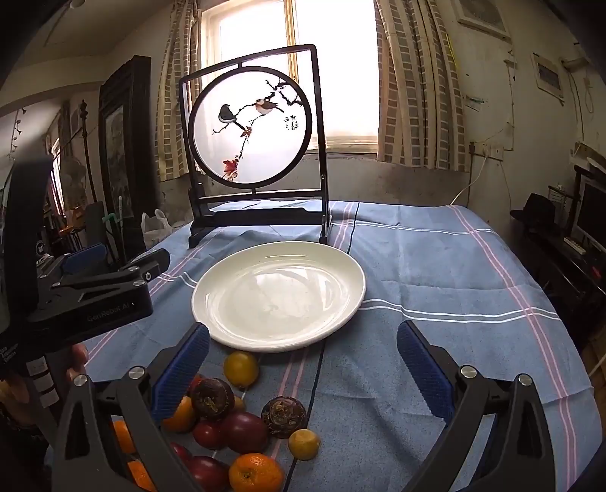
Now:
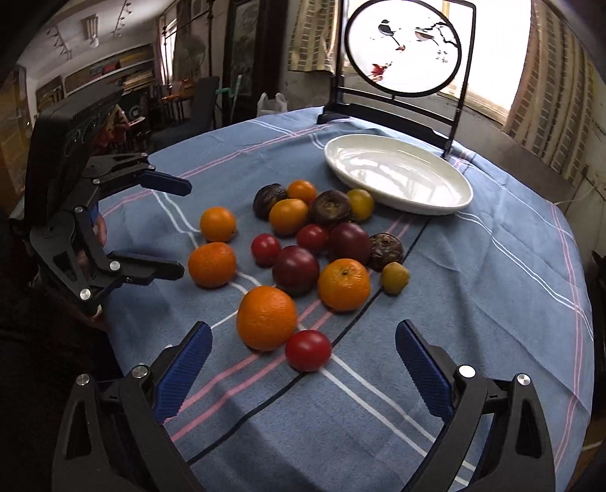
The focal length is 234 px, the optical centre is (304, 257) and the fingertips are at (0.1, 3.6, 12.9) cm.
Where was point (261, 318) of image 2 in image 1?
out of view
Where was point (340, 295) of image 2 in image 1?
out of view
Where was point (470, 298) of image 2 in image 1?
[397, 416]
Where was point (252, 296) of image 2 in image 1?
out of view
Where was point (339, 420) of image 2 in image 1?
out of view
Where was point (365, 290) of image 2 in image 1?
[275, 480]
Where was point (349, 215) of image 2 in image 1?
[230, 401]
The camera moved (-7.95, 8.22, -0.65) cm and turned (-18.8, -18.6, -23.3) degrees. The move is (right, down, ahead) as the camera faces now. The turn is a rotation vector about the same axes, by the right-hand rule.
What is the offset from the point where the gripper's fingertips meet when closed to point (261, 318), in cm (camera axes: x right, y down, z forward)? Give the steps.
Same point in image 1: out of view, so can't triangulate
Depth ≈ 13.8 cm
Right of the camera ≈ -2.7 cm
Down from the camera ≈ 3.7 cm
Offset = (right, down, depth) - fingertips = (-2.7, 3.7, 13.8) - (0.1, 3.6, 12.9) = (-2.8, 0.1, 0.9) cm
Between the fingers? maybe
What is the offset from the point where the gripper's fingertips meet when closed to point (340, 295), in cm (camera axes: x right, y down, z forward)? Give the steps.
Same point in image 1: out of view, so can't triangulate
Depth ≈ 17.1 cm
Right of the camera = (x - centre x) · depth / focal length = (340 - 304) · 17.1 / 234 = 2.6 cm
Down from the camera = (y - centre y) · depth / focal length = (295 - 257) · 17.1 / 234 = 2.8 cm
Offset = (right, down, depth) - fingertips = (2.6, 2.8, 17.1) - (0.1, 3.6, 12.9) = (2.5, -0.8, 4.2) cm
Between the fingers? no
